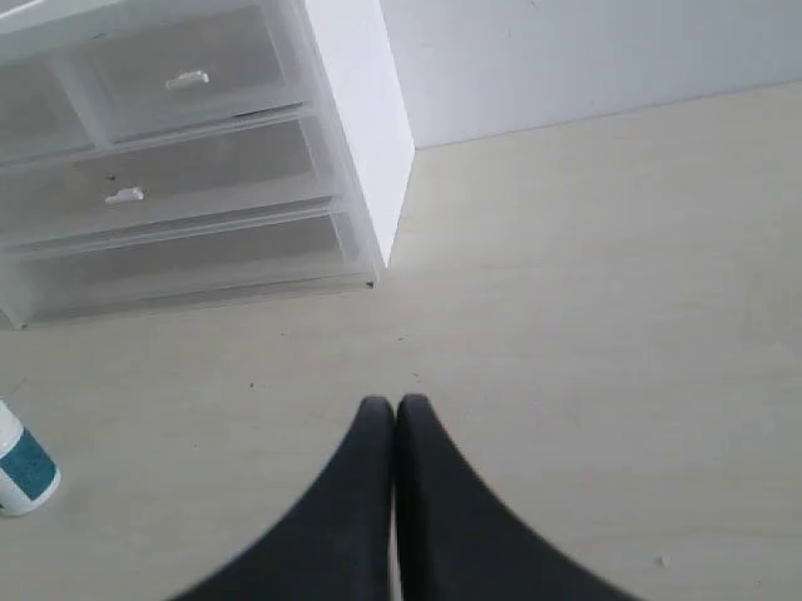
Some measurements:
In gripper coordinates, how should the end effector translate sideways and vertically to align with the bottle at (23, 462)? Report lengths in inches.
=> Left 8.5 inches; down 6.2 inches.
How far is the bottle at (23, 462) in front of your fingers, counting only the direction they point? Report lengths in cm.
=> 20.2 centimeters.
